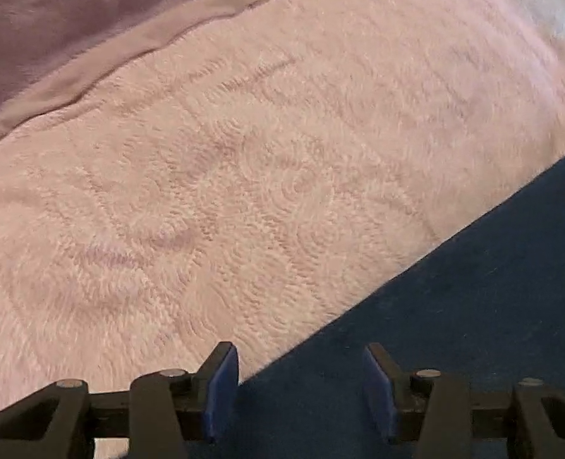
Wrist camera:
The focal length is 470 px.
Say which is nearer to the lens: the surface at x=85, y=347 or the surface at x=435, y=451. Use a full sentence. Comparing the surface at x=85, y=347 with the surface at x=435, y=451, the nearer to the camera is the surface at x=435, y=451.
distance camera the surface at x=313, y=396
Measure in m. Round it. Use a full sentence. In camera coordinates, the surface at x=313, y=396 has a depth of 0.19 m.
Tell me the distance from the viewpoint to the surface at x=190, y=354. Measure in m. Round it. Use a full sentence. From the look of it, the surface at x=190, y=354 is 0.20 m from the camera.
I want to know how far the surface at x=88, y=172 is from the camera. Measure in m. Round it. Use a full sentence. The surface at x=88, y=172 is at a depth of 0.24 m.
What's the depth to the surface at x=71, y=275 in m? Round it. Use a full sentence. The surface at x=71, y=275 has a depth from the camera of 0.22 m.
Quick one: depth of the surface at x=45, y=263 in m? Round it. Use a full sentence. From where the picture was taken, the surface at x=45, y=263 is about 0.22 m away.
